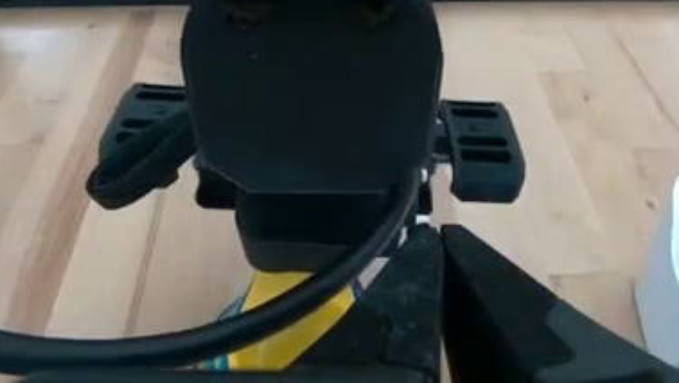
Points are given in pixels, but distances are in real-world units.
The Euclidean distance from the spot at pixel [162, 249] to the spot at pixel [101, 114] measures 0.139 metres.
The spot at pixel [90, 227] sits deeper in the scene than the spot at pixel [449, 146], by 0.124 metres.
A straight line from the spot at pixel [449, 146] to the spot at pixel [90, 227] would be 0.237 metres long.
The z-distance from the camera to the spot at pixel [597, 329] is 0.065 metres.
